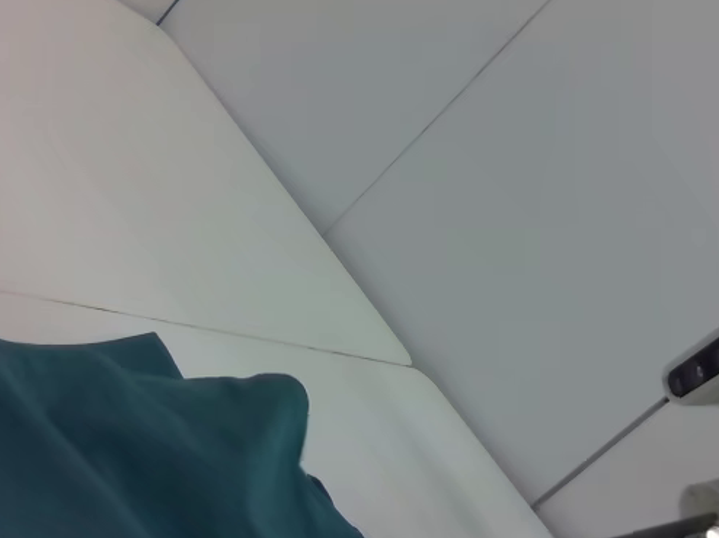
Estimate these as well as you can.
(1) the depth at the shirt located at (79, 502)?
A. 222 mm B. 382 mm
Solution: B. 382 mm
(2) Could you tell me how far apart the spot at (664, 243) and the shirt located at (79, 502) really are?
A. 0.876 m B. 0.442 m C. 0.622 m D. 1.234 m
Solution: C. 0.622 m
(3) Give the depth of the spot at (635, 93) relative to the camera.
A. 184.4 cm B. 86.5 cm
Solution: B. 86.5 cm
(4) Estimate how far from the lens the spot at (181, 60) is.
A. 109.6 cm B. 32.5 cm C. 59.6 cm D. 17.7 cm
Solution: A. 109.6 cm
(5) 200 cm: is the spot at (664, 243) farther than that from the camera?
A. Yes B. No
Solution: B. No
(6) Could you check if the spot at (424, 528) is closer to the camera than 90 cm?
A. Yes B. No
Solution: A. Yes
